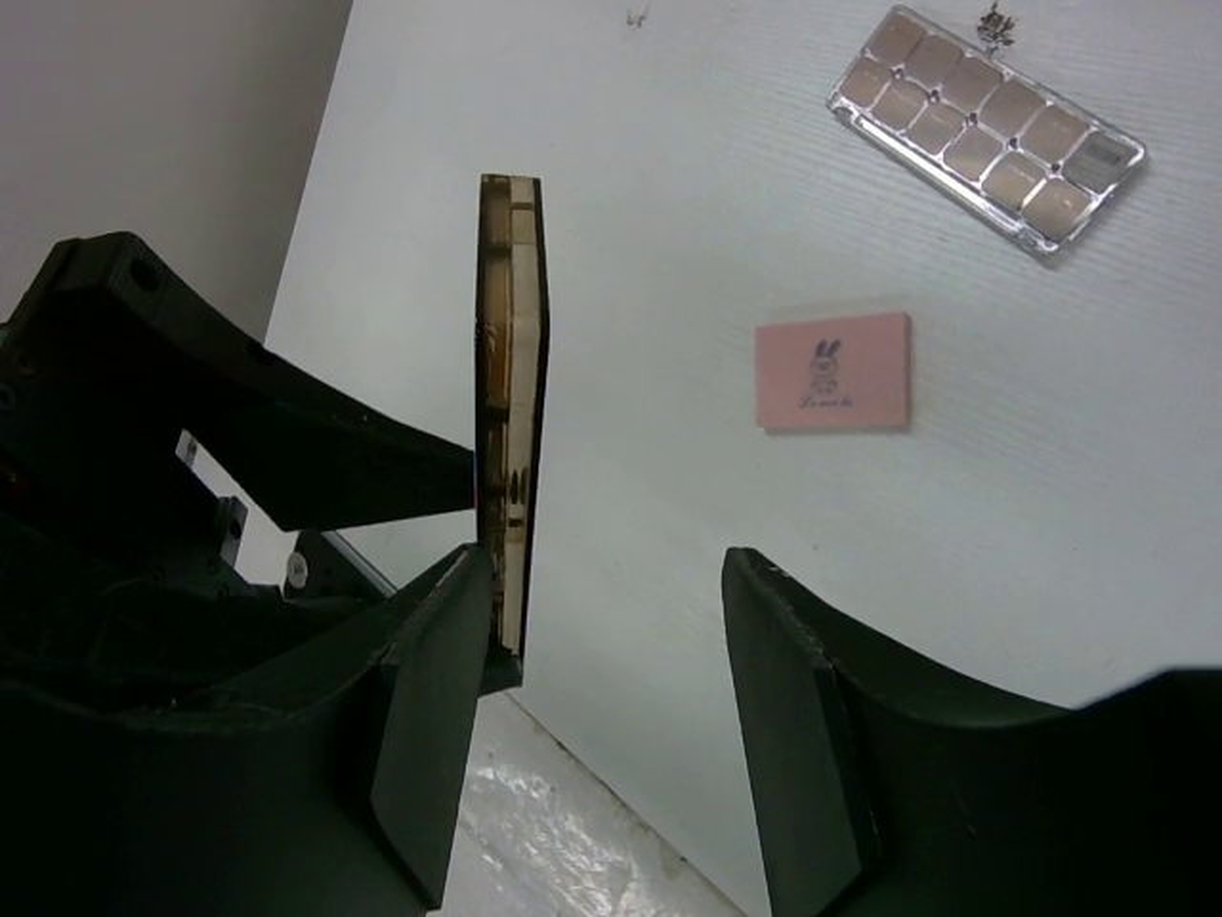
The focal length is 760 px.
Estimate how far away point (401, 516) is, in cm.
23.6
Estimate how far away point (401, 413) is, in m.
0.552
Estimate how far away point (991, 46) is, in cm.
32.4
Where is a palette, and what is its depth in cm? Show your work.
Location: (1020, 153)
Edges: (865, 44), (1098, 207)
Size in the image = √((1098 − 865)² + (207 − 44)²) = 284 px
Physical size ≈ 12.6 cm
Depth = focal length × physical size ÷ size in the image = 760 × 12.6 ÷ 284 = 33.7 cm
